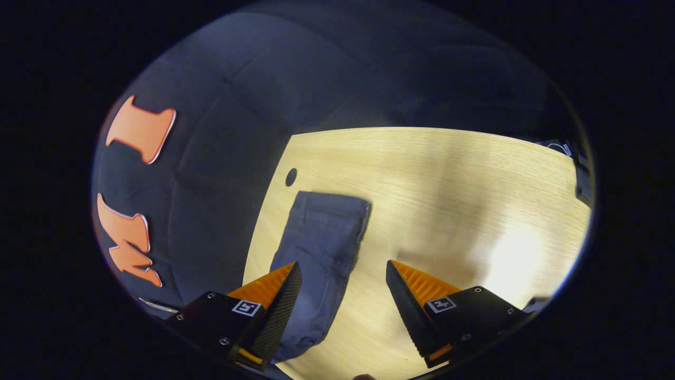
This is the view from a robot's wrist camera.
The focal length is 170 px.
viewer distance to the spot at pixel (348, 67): 0.382 meters.
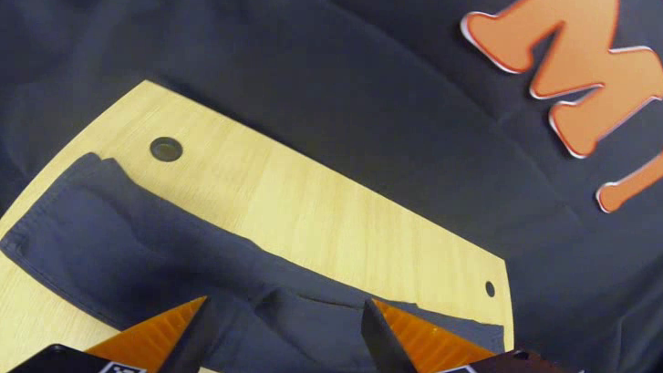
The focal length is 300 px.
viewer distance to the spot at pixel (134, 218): 0.321 meters.
